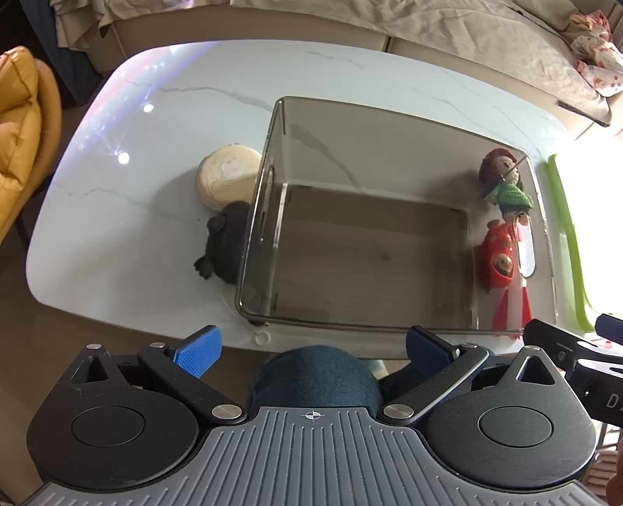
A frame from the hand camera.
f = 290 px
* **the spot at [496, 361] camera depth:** 8.4cm
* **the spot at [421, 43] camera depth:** 76.5cm
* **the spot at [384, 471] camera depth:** 4.3cm
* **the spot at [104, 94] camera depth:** 43.4cm
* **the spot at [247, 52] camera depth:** 48.1cm
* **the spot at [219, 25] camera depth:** 75.2cm
